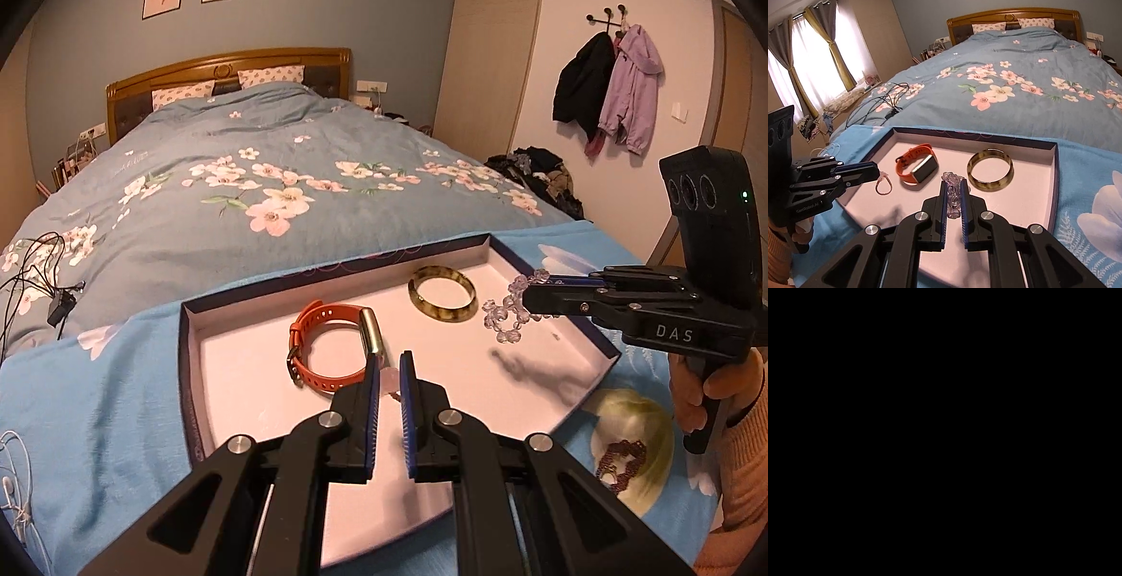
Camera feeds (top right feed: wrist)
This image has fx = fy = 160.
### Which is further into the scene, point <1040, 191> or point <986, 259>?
point <1040, 191>

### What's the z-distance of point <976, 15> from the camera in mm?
1581

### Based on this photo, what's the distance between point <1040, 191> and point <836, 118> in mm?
2292

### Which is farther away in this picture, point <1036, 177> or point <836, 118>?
point <836, 118>

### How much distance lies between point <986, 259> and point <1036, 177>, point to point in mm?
115

